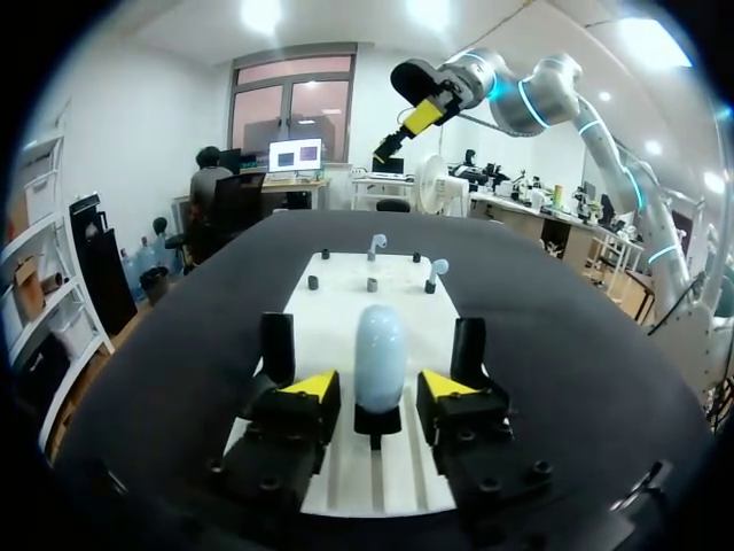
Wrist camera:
Input: Would you say point (298, 225) or point (520, 426) is farther from the camera? Return JSON.
Output: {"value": "point (298, 225)"}
Input: Along the viewing direction, how far away is point (516, 108) in mm? Roughly is fine. Return JSON.
Output: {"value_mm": 284}
Input: How far is point (286, 251) from me, looking through this camera in mm? Roughly is fine. Return JSON.
Output: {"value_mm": 345}
Input: how far is it point (520, 426) to point (286, 251)
(Unit: mm) Roughly is fine. Return JSON.
Output: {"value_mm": 352}
Input: depth of point (212, 239)
(Unit: mm) Roughly is fine. Return JSON.
Output: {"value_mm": 1404}
Input: How far does point (382, 295) lie from the point of view of this shot in mm? Roughly is fine. Return JSON.
Output: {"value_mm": 236}
Input: What's the depth of point (271, 100) in this frame in mm? Roughly is fine. Return JSON.
Output: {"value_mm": 2154}
